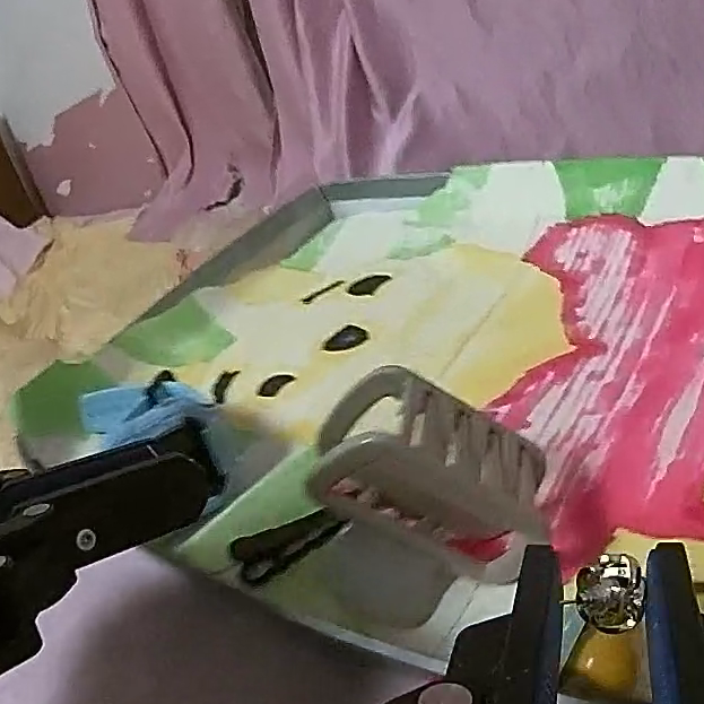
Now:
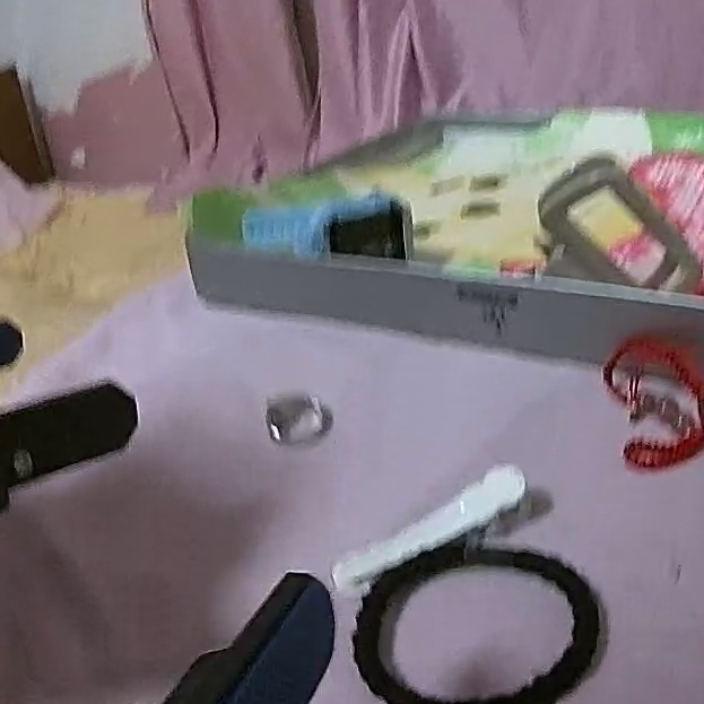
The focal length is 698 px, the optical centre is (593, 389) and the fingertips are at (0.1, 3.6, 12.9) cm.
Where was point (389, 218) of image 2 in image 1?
[187, 431]
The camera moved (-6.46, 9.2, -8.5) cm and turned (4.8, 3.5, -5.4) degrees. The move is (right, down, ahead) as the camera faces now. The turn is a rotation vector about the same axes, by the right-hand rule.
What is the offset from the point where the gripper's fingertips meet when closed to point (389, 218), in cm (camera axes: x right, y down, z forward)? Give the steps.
In image 1: (187, 431)
Lens distortion: too large to triangulate
Estimated depth ≈ 28.4 cm
Right of the camera ≈ -8.8 cm
Down from the camera ≈ -7.3 cm
From the fingertips = (right, down, depth) - fingertips = (-8.8, -7.3, 28.4) - (0.1, 3.6, 12.9) = (-8.9, -10.9, 15.5) cm
Between the fingers? no
